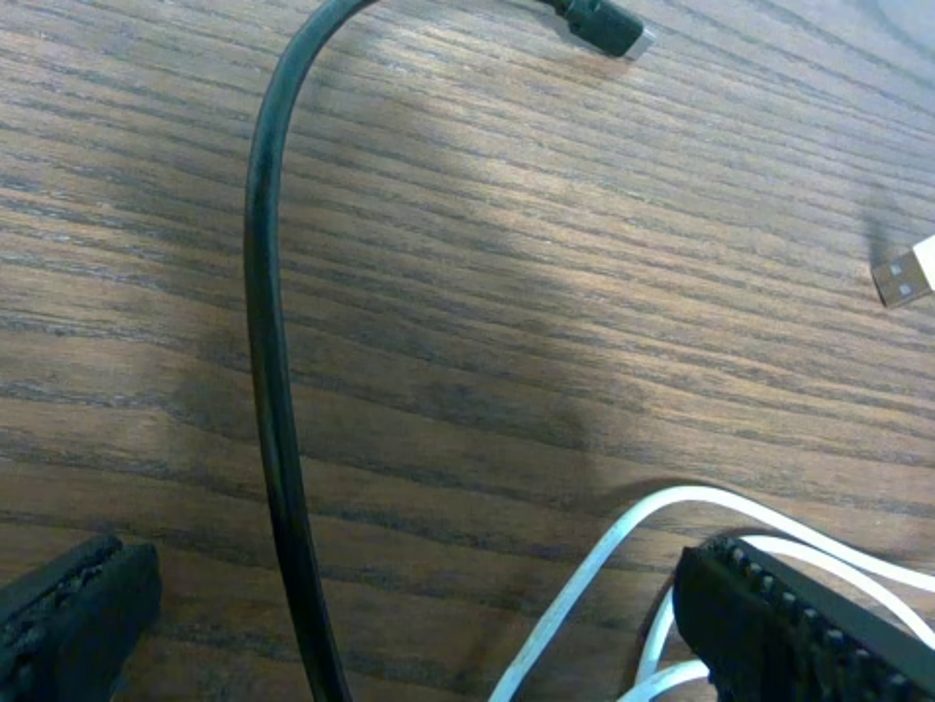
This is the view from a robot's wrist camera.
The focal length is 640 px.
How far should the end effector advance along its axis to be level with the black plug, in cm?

Approx. 12.1 centimetres.

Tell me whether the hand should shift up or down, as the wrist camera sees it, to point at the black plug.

Up.

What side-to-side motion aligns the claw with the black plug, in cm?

Right: 5.5 centimetres.

